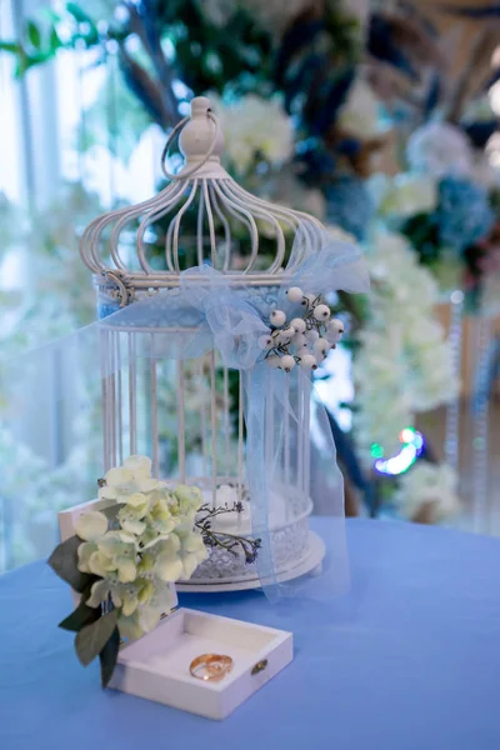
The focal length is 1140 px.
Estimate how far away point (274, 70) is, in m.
1.168
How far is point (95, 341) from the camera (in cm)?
82.1
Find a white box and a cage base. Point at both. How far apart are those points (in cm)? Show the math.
White box: pixel (191, 641), depth ≈ 73.0 cm
Cage base: pixel (254, 583), depth ≈ 79.4 cm
Offset across the image ≈ 4.8 cm
Depth offset = 79.4 - 73.0 = 6.4 cm
Total distance = √(offset across the image² + depth offset²) = √(4.8² + 6.4²) = 8.0 cm
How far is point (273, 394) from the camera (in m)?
0.793
